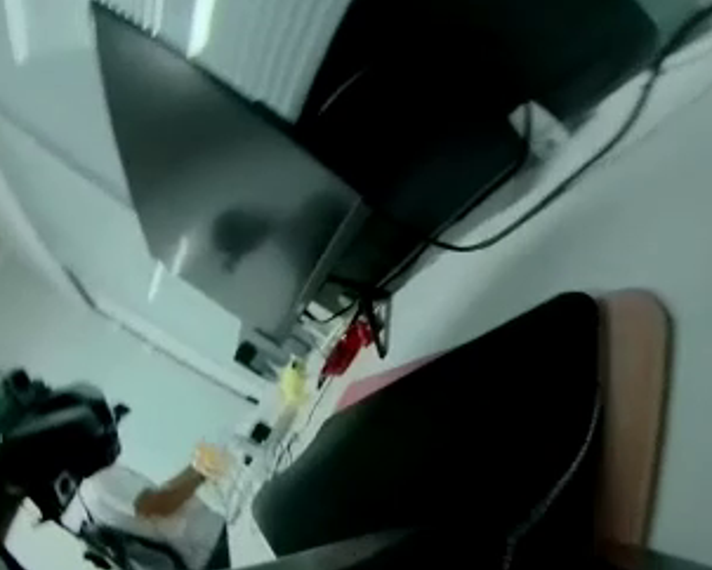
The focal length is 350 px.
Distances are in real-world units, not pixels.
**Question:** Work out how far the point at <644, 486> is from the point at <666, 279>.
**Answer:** 0.091 meters

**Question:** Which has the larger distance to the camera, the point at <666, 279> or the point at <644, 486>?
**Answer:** the point at <666, 279>

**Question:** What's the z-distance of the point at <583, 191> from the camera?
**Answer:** 0.226 meters

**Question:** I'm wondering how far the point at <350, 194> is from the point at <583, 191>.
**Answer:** 0.194 meters

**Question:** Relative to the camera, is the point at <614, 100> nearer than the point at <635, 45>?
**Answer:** no

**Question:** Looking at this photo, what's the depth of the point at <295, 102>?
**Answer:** 0.542 meters

